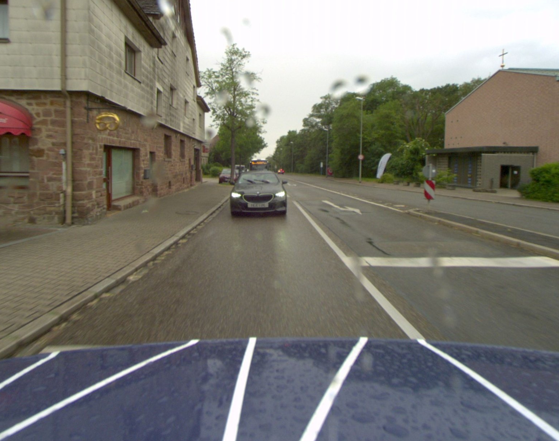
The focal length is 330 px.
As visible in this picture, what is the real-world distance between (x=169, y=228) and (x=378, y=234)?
5.40 metres

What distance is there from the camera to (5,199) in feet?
24.0

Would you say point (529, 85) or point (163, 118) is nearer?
point (163, 118)

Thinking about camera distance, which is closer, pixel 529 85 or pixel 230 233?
pixel 230 233

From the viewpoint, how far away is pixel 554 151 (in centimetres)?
2933

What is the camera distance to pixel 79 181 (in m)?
8.22

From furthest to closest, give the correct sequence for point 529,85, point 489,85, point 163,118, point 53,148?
point 489,85 > point 529,85 > point 163,118 > point 53,148

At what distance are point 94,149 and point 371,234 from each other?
24.5 ft

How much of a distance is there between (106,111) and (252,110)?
1701 cm

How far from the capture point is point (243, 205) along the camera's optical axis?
10.3m

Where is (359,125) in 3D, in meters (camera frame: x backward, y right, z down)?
(-49.05, 11.81, -14.45)

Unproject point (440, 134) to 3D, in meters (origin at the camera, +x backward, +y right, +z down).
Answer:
(-58.46, 27.84, -15.31)

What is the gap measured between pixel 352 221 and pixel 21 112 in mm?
9409

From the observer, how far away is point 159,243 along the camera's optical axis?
7.09 metres

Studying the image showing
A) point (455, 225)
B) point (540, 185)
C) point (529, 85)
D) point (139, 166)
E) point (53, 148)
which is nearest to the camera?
point (53, 148)

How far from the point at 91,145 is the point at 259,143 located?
4696cm

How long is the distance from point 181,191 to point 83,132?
11897mm

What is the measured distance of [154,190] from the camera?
1413 cm

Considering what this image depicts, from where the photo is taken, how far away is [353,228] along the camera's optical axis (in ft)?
30.8

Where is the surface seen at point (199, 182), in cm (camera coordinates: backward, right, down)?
(-2751, -698, -331)

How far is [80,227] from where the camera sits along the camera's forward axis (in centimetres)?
761

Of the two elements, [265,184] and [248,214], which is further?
[265,184]

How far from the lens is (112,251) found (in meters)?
6.31
